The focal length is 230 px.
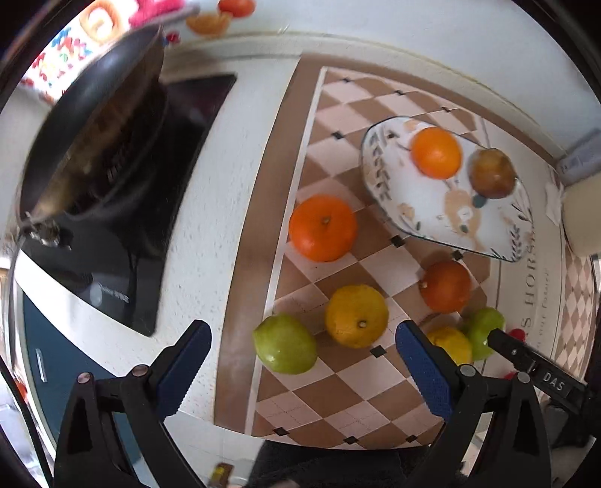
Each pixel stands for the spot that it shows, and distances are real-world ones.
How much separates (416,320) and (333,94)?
1.030 feet

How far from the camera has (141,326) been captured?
0.747ft

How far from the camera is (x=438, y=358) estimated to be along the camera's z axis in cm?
7.3

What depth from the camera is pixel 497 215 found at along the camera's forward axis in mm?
230

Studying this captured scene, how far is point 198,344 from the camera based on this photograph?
0.10 m

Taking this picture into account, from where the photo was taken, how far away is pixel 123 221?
24.7cm

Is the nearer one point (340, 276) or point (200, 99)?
point (340, 276)

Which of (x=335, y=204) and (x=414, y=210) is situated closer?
(x=335, y=204)

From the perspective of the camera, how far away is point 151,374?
63 mm

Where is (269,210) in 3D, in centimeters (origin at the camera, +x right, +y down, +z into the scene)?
(-3.6, -4.8, 24.6)

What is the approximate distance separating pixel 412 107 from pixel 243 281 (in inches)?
13.29

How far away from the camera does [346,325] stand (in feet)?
0.59

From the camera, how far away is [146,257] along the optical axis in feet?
0.79

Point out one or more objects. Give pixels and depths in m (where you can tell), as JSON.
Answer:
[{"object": "floral plate", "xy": [379, 165], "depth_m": 0.238}, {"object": "dark pan", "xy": [93, 124]}, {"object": "black hob", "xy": [123, 263], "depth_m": 0.239}, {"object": "cream container", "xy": [582, 218]}, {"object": "brownish apple", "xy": [492, 173], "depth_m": 0.187}, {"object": "green apple", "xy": [285, 344], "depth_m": 0.182}]

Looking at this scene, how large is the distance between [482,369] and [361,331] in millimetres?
219

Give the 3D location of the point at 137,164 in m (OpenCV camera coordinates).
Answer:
(-0.196, -0.108, 0.208)

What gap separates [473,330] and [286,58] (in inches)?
18.63
